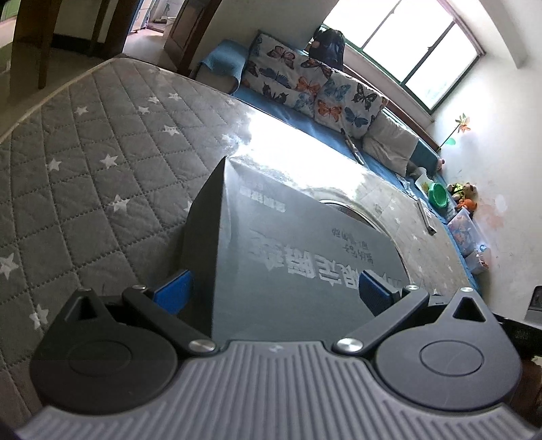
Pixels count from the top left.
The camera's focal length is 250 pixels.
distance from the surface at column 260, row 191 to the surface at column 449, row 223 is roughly 2.50 m
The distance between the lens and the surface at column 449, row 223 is 2.07 m.
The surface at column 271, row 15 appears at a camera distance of 1.50 m.
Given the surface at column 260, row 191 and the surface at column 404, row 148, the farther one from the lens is the surface at column 404, row 148.
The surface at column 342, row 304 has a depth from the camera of 0.21 m.
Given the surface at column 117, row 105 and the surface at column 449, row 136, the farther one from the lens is the surface at column 449, row 136.
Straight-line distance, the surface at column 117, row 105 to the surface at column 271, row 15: 1.78 m.
